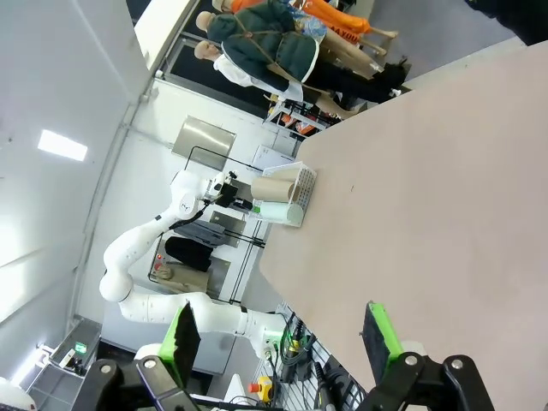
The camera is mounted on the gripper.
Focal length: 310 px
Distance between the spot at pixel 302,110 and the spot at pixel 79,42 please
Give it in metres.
In the real scene, the spot at pixel 302,110 and the spot at pixel 79,42 are separated by 2.27 metres, point to point.
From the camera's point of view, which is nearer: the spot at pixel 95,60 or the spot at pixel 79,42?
The spot at pixel 95,60 and the spot at pixel 79,42 differ in depth, and the closer of them is the spot at pixel 79,42.
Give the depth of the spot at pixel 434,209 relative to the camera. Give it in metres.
The spot at pixel 434,209 has a depth from the camera of 0.46 metres.
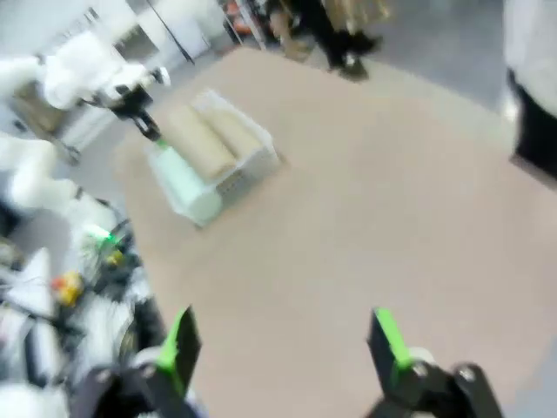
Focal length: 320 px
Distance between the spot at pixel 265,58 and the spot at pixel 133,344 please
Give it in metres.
In the real scene, the spot at pixel 265,58 and the spot at pixel 133,344 are separated by 0.86 metres, point to point.
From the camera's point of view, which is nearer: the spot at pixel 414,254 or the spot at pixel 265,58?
The spot at pixel 414,254 and the spot at pixel 265,58 differ in depth, and the closer of them is the spot at pixel 414,254.
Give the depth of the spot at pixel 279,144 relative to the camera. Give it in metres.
The spot at pixel 279,144 has a depth from the camera of 0.62 metres.
